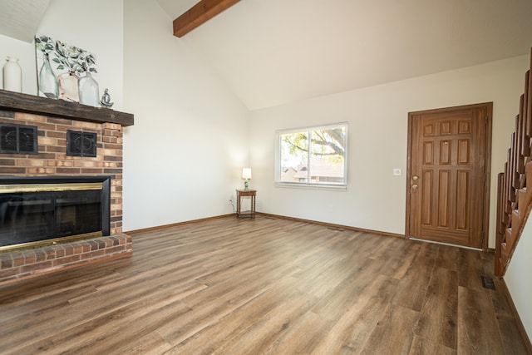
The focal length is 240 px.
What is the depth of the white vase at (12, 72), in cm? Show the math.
Edge pixels: (12, 56), (12, 91)
Actual size ≈ 34.3 cm
Size in pixels = 91 − 56 = 35 px
Distance = focal length × actual size / size in pixels = 240 × 34.3 / 35 = 235.2 cm
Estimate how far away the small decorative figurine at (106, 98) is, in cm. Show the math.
Edge pixels: (104, 89), (111, 107)
Actual size ≈ 24.6 cm
Size in pixels = √((111 − 104)² + (107 − 89)²) = 19 px
Distance = focal length × actual size / size in pixels = 240 × 24.6 / 19 = 310.7 cm
